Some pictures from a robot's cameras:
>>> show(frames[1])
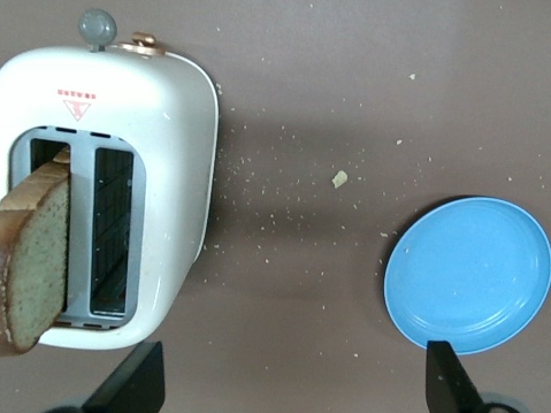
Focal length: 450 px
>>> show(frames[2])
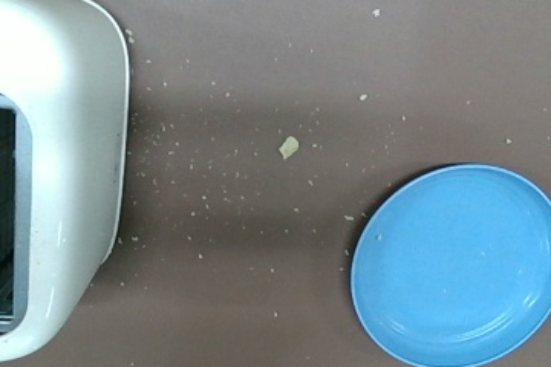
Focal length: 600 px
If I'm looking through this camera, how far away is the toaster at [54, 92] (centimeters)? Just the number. 32.0
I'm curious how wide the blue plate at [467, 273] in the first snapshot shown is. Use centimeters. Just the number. 19.8
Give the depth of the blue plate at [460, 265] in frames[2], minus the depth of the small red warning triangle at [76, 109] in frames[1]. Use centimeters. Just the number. 25.5
